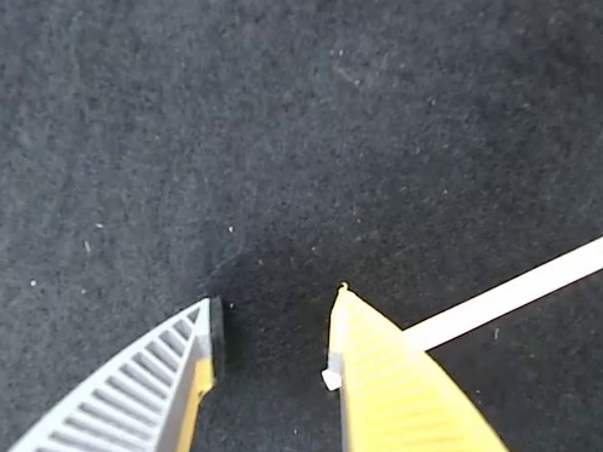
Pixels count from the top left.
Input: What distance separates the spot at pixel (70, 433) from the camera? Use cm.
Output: Around 8.2 centimeters.
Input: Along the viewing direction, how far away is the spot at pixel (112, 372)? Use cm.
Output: Around 9.6 centimeters.
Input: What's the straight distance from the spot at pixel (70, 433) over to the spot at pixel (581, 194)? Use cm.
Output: Around 11.1 centimeters.
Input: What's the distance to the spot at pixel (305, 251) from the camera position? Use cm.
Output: Around 12.0 centimeters.
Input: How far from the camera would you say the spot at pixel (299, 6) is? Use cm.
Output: Around 11.1 centimeters.
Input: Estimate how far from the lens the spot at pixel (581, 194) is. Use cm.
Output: Around 12.4 centimeters.
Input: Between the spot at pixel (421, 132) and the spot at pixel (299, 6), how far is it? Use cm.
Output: Around 3.6 centimeters.
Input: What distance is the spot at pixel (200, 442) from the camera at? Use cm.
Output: Around 12.6 centimeters.
